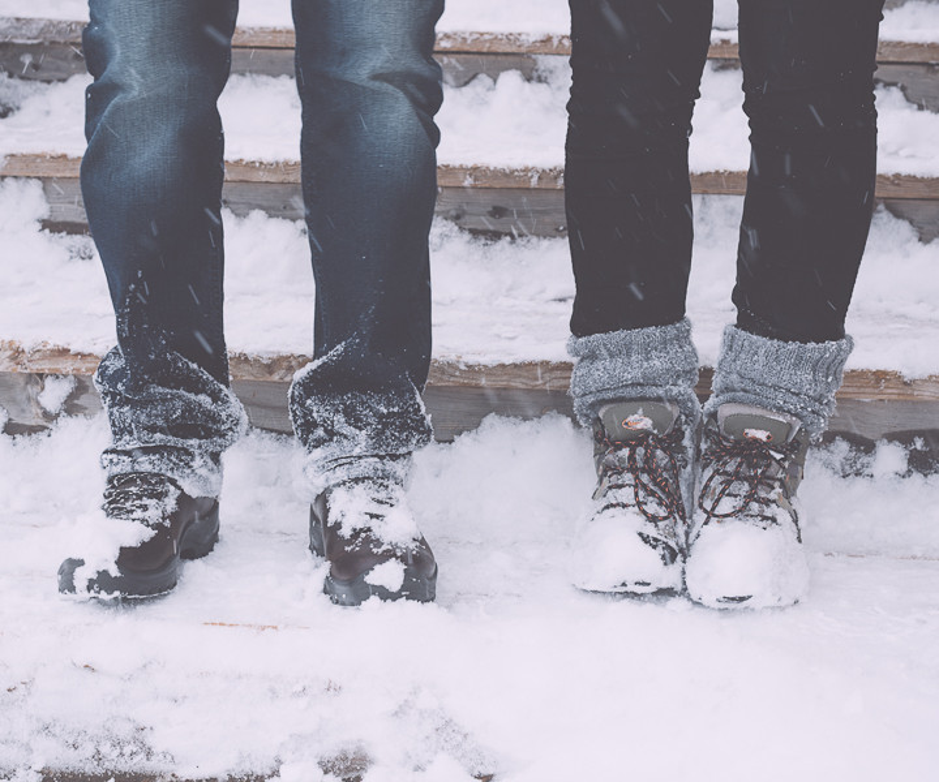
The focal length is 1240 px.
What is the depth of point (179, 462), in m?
1.134
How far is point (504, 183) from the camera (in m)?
1.487
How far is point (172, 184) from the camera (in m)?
1.076
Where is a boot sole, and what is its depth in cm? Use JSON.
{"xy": [146, 579], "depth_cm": 106.6}
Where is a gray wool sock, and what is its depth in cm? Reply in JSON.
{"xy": [780, 376], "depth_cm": 115.0}
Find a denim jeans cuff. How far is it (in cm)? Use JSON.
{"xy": [168, 421], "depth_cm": 112.5}
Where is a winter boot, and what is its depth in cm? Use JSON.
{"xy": [747, 510], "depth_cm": 112.6}
